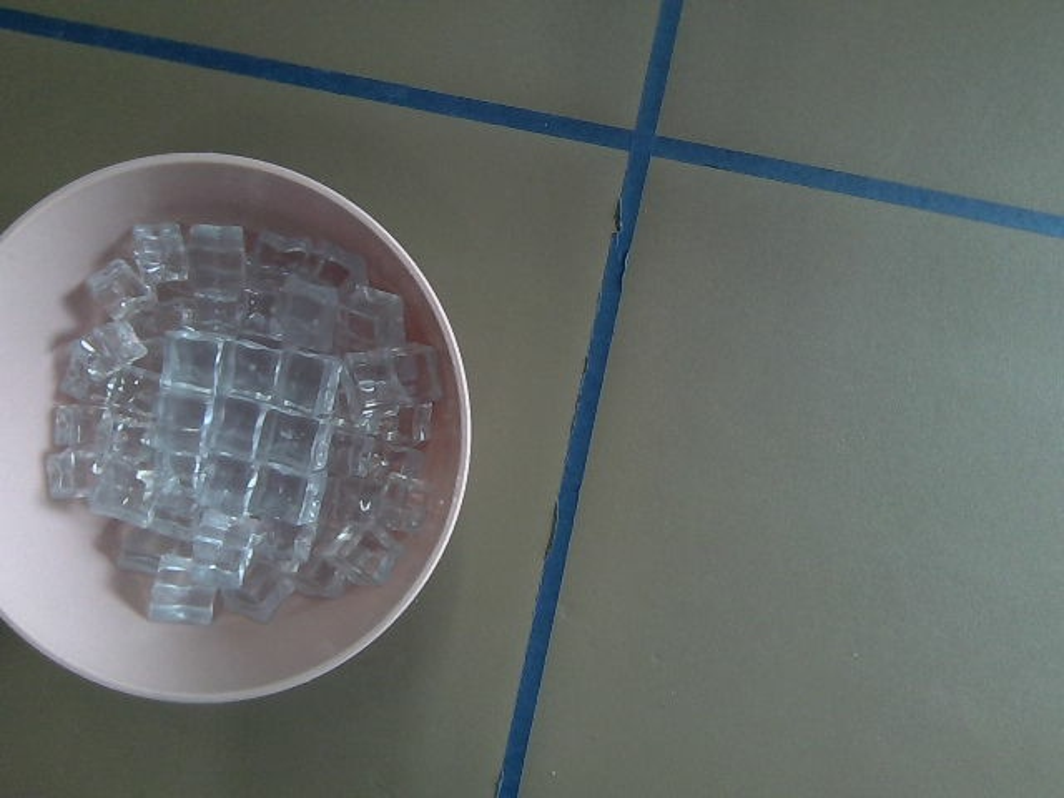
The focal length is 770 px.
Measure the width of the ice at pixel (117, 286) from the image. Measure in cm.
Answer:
2.2 cm
